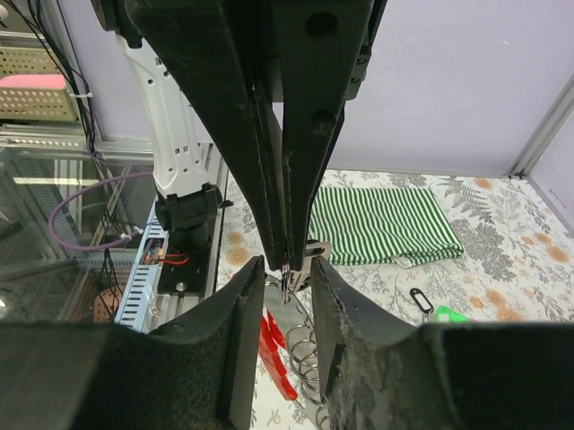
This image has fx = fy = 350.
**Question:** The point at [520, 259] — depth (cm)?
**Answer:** About 64.8 cm.

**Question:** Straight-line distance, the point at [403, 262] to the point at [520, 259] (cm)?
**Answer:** 23.9 cm

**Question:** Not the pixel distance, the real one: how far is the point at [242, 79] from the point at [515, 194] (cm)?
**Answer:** Roughly 86.9 cm in a straight line.

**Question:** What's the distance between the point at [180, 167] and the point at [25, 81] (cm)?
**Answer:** Best guess: 62.7 cm.

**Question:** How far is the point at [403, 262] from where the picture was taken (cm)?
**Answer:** 60.4 cm, roughly.

